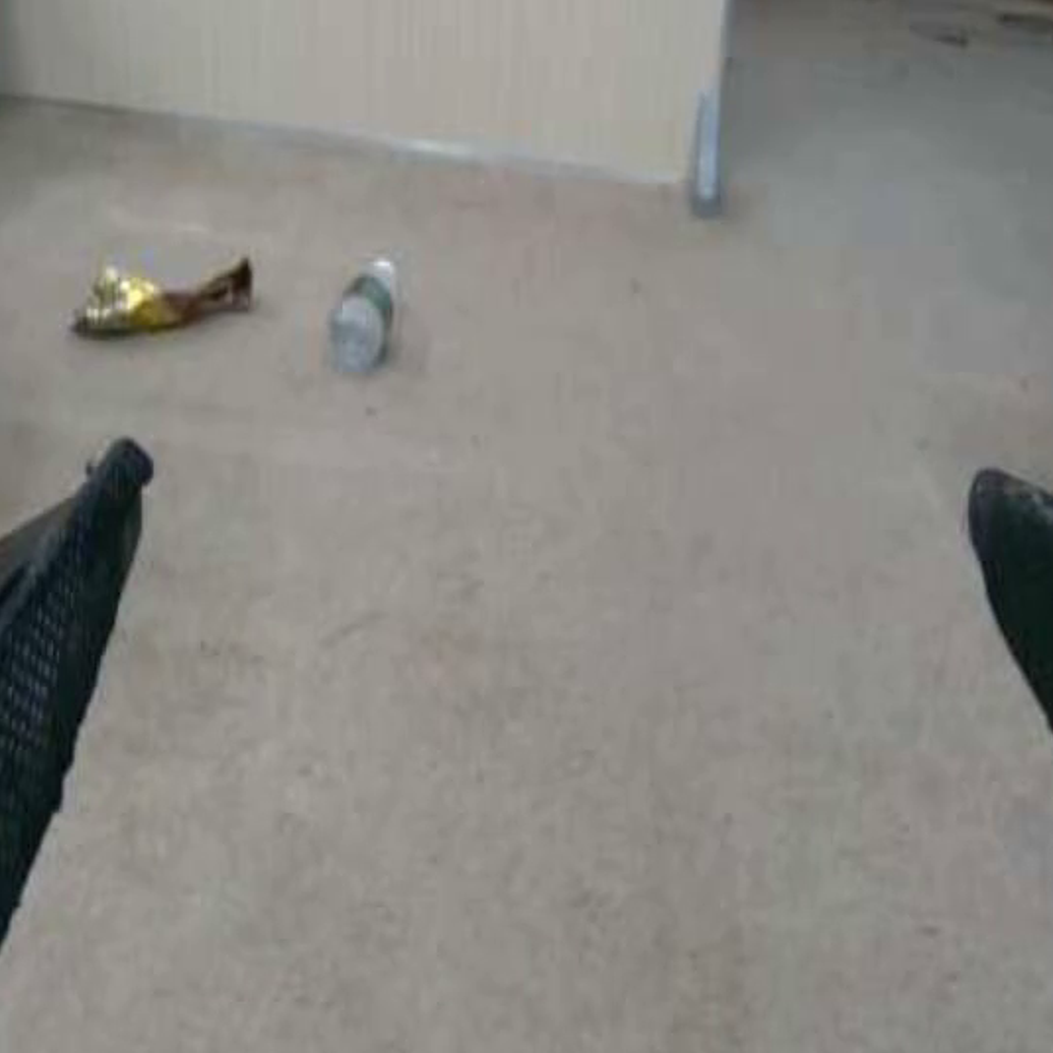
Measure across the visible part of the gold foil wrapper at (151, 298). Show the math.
Real size ≈ 17.5 cm
Endpoints: (84, 303), (251, 293)
Size in the image = √((251 - 84)² + (303 - 293)²) = 167 px
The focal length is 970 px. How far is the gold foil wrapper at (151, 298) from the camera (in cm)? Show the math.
Distance from the camera = focal length × real size / size in the image = 970 × 17.5 / 167 = 101.6 cm
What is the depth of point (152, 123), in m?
1.568
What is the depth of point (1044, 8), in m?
3.557
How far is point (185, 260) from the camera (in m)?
1.164
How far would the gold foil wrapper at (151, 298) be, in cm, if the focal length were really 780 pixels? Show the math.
Distance from the camera = focal length × real size / size in the image = 780 × 17.5 / 167 = 81.7 cm
